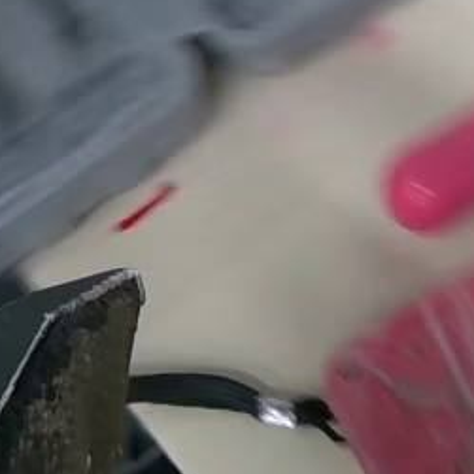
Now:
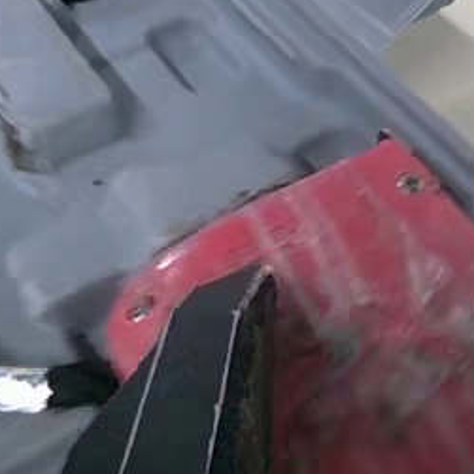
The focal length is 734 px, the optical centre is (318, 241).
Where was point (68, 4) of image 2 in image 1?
out of view
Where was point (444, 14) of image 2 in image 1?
out of view
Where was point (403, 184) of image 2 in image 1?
moved
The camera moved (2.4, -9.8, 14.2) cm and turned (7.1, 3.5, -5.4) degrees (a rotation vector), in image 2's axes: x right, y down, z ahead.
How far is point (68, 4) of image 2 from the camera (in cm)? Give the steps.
Same point in image 1: out of view, so can't triangulate
Depth by eye ≈ 16.3 cm
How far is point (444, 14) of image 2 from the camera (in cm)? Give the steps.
Same point in image 1: out of view, so can't triangulate
Depth by eye ≈ 16.8 cm
